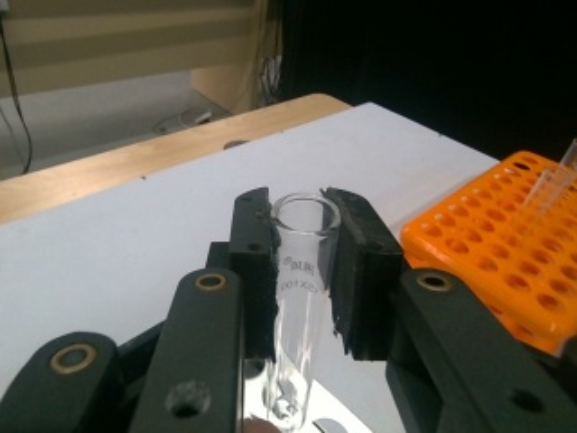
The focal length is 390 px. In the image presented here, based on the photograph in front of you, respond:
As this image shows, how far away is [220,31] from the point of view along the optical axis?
1.66 meters

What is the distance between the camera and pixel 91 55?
136.2 centimetres

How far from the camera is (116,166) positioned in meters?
0.44

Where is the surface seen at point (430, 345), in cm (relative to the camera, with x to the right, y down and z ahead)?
(2.2, 2.0, 6.3)

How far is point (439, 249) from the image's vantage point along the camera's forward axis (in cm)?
29.7

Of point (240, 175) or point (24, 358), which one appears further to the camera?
point (240, 175)

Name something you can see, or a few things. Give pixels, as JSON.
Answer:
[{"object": "clear glass test tube", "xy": [300, 298]}]

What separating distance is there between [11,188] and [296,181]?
0.986 feet

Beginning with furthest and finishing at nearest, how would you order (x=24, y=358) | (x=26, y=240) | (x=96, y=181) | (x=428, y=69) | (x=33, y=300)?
1. (x=428, y=69)
2. (x=96, y=181)
3. (x=26, y=240)
4. (x=33, y=300)
5. (x=24, y=358)

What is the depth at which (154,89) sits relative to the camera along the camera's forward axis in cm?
215.3

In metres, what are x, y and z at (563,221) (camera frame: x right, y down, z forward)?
(0.234, 0.004, 0.351)

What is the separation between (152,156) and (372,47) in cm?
107.8

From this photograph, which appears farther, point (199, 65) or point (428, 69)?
point (199, 65)

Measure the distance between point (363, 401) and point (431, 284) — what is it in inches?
7.87

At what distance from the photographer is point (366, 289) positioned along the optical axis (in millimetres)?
82

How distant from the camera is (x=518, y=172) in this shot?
40.9 centimetres

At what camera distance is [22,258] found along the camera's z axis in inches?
11.54

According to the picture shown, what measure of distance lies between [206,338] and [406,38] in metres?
1.33
